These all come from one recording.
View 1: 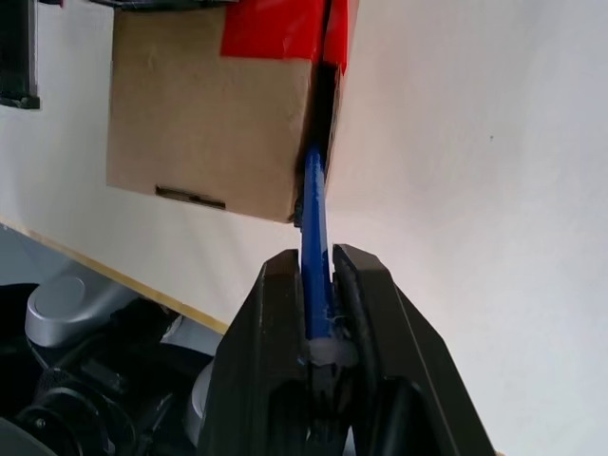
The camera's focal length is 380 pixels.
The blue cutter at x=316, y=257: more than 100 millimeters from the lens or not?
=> no
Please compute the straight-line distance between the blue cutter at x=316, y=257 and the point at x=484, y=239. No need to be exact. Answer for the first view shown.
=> About 138 millimeters apart.
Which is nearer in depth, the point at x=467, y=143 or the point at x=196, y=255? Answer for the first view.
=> The point at x=467, y=143.
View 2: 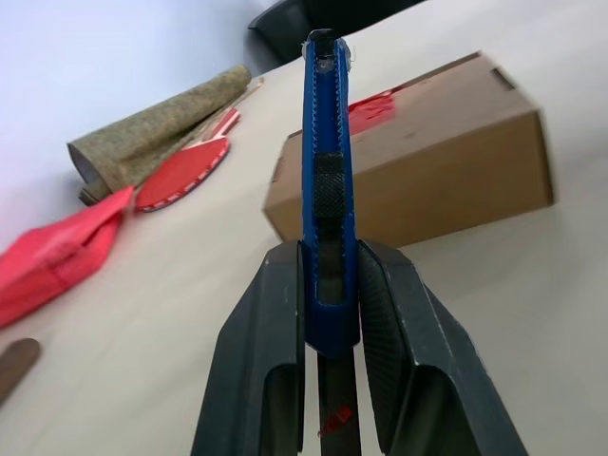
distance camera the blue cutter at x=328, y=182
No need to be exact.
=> About 100 millimeters from the camera.
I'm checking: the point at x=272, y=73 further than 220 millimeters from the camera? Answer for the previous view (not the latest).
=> no
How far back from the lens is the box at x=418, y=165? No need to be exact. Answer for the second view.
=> Maybe 190 millimeters.
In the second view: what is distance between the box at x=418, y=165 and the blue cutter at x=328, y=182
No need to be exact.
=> I get 106 millimeters.
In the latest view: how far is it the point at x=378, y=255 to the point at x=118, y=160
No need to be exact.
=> About 610 millimeters.
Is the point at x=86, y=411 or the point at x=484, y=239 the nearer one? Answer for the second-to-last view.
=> That would be the point at x=484, y=239.
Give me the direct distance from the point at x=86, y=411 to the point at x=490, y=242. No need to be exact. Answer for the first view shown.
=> The distance is about 337 millimeters.
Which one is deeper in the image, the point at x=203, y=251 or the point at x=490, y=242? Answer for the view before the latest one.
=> My answer is the point at x=203, y=251.
